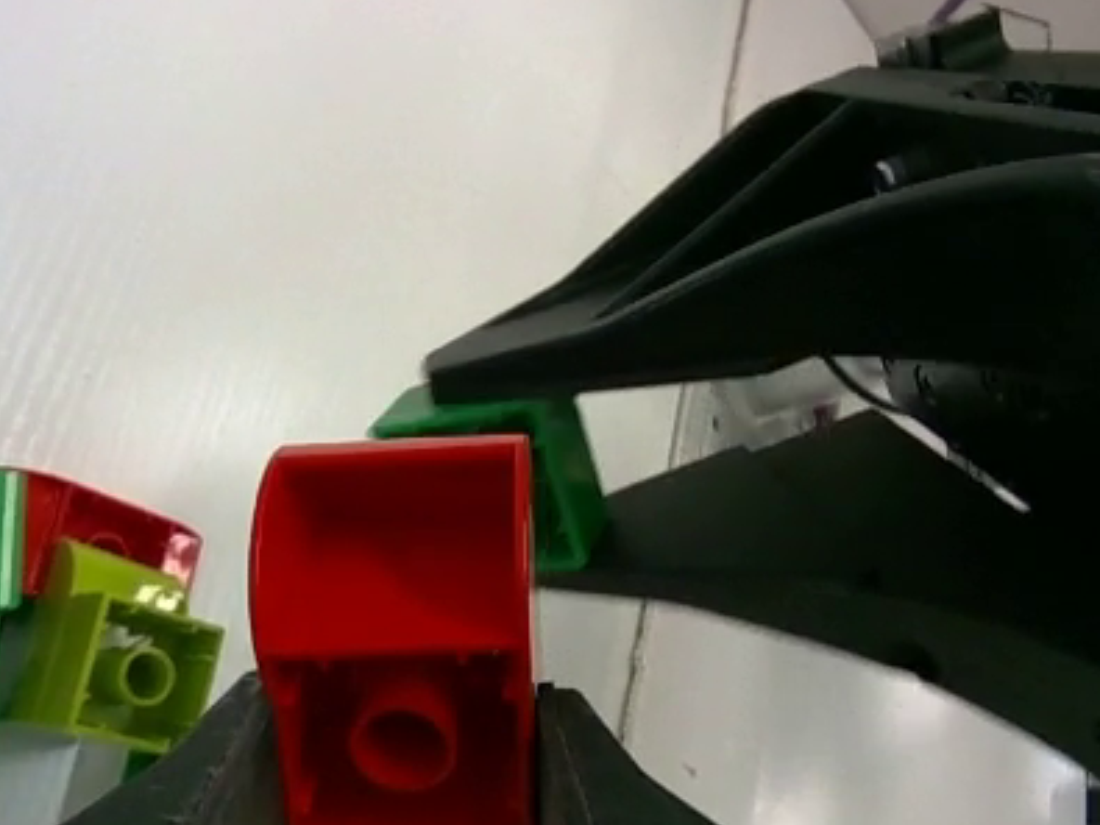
Using screen coordinates where y increases downward, is the dy needed to move a cursor from the red lego at (391, 544) to the green lego at (118, 670) positive or negative?
Answer: positive
With one ping from a sonar on the camera, would it pick up the echo off the green lego at (118, 670) before the one off the red lego at (391, 544)?
Answer: no
Reading the photo row by row from the top, which of the red lego at (391, 544) or the green lego at (118, 670) would you reach first?
Answer: the red lego
Comparing closeness to the camera, which of these claims is a mistake: the green lego at (118, 670) is nearer or the red lego at (391, 544) is nearer?
Answer: the green lego is nearer
Turn this picture upside down. Is the green lego at (118, 670) then on the left or right of the red lego at (391, 544)?
Answer: right
